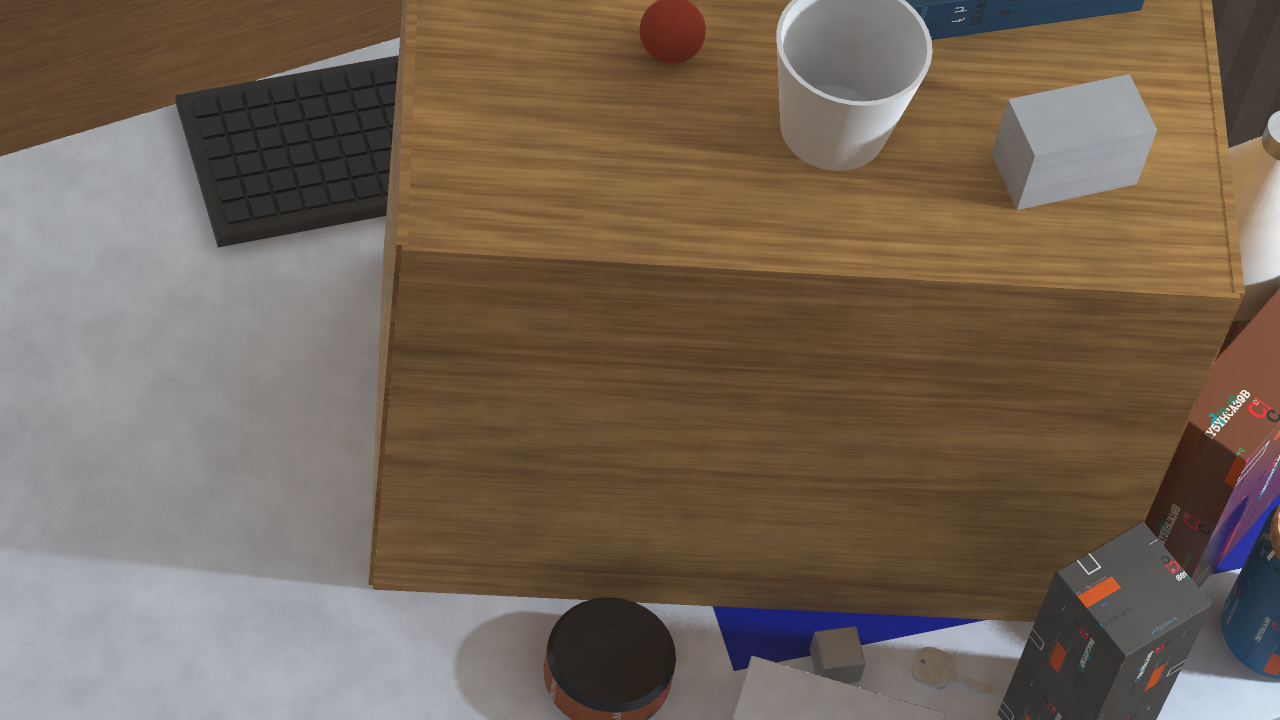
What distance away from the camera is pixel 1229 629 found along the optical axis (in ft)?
7.90

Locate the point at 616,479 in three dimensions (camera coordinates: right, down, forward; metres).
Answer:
(-0.015, 0.076, 2.259)

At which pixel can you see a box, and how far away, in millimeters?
(1109, 635), 2194 millimeters

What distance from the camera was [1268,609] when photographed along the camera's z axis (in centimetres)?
234.9

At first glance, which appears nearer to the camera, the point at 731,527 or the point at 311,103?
the point at 731,527

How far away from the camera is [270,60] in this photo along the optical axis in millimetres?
3457

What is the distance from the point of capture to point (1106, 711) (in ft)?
7.40

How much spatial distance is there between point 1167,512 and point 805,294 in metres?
0.39

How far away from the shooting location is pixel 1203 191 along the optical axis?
2128 mm

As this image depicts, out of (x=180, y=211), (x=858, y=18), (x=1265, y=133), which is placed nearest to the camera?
(x=858, y=18)

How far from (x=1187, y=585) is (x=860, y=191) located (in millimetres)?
340

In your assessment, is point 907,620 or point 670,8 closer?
point 670,8

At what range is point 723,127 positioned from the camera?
2117 mm

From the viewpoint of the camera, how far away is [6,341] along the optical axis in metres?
2.45

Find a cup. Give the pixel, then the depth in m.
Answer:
(847, 76), 2.131 m

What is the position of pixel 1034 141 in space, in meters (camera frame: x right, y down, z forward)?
(0.229, -0.127, 2.067)

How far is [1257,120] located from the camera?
2886 millimetres

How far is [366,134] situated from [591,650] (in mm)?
451

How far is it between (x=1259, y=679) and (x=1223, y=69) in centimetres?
67.7
